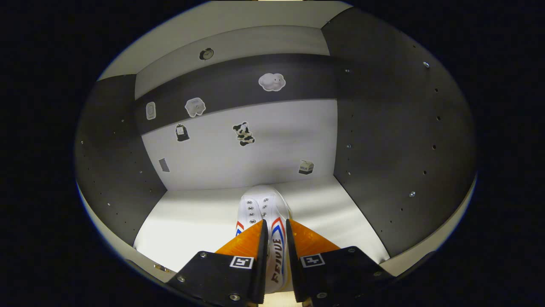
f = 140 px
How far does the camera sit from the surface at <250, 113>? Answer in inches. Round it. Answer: 10
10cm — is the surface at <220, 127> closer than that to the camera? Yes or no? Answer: No.
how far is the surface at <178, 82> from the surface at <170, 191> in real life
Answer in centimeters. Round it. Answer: 36
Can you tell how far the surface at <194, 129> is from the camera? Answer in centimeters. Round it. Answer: 26
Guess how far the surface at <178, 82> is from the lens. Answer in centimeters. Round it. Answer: 20
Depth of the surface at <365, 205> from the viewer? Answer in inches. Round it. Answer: 7
